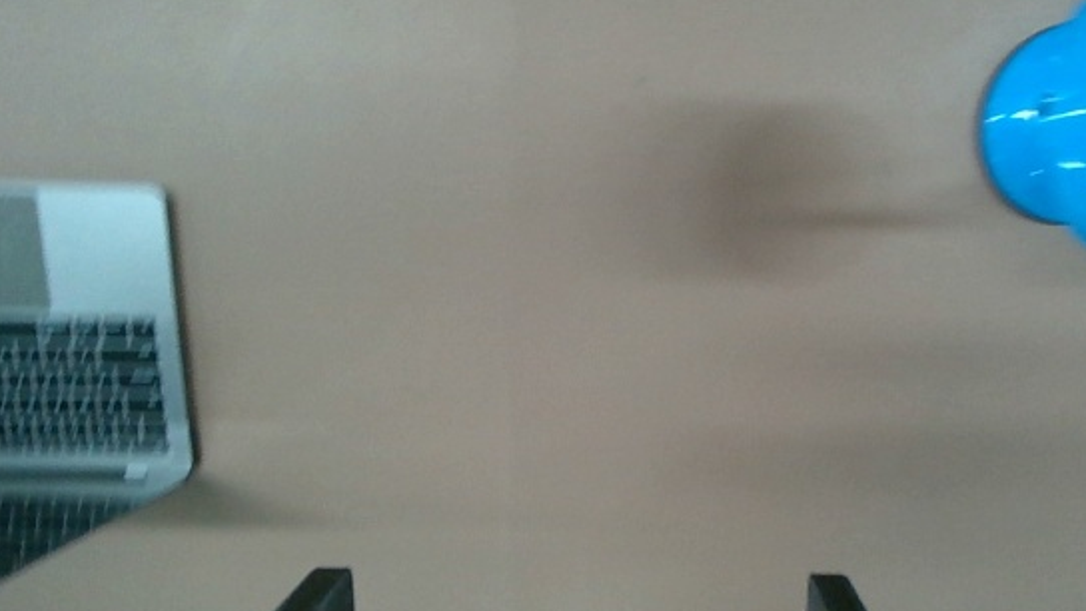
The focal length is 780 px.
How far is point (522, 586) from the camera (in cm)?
60.2
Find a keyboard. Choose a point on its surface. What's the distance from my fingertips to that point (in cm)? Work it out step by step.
Where the fingertips would meet: at (586, 589), depth ≈ 16.4 cm
Keyboard: at (76, 380), depth ≈ 55.0 cm
Forward = object depth - fingertip depth = 55.0 - 16.4 = 38.6 cm
Right of the fingertips ≈ -39.2 cm
Down from the fingertips ≈ -0.8 cm
Distance = √(forward² + right² + down²) = √(38.6² + (-39.2)² + (-0.8)²) = 55.0 cm
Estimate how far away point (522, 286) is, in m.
0.56
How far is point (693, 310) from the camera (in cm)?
56.4
